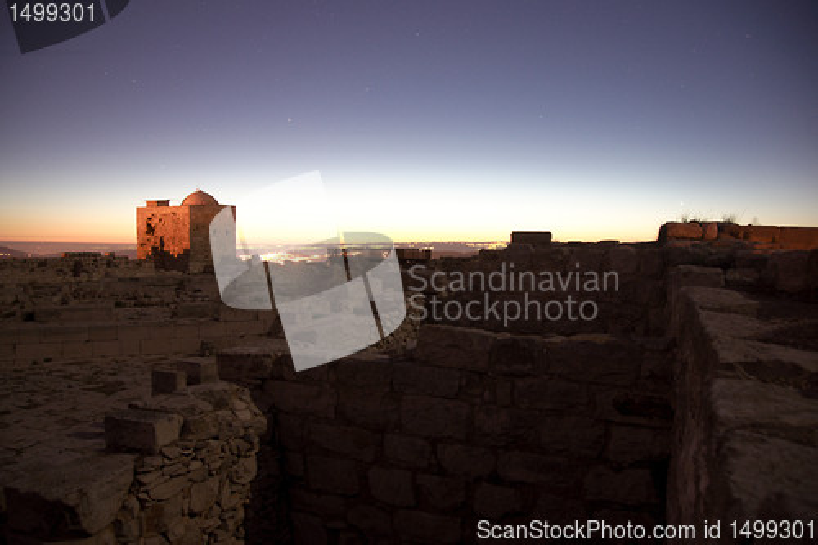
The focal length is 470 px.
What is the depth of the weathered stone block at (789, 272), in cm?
263.3
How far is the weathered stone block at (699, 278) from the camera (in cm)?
311.0
